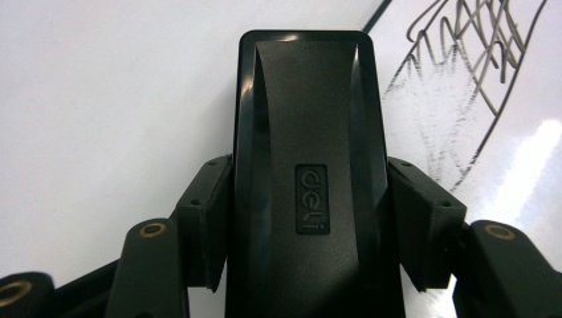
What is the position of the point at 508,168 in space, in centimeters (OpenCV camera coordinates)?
(9.1, 0.4, 11.5)

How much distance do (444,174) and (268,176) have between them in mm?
79

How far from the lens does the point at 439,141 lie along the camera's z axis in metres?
0.12

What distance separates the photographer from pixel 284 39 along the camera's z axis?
0.308 ft

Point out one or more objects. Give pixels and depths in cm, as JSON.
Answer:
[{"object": "black eraser", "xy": [308, 179], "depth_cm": 8.0}]

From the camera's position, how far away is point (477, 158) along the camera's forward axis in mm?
117

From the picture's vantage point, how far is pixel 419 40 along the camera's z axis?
0.14m

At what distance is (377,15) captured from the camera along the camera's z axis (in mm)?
145

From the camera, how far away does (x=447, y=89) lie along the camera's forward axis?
0.420ft

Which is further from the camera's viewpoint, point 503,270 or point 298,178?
point 298,178

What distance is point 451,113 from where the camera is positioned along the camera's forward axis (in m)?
0.12

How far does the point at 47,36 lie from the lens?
0.571 feet

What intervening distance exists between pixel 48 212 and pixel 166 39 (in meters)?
0.11

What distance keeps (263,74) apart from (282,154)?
1.06 inches

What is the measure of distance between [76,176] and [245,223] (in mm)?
113

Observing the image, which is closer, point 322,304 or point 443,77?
point 322,304

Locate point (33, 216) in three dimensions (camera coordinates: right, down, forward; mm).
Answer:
(-120, 28, 139)

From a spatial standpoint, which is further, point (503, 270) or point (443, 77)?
point (443, 77)
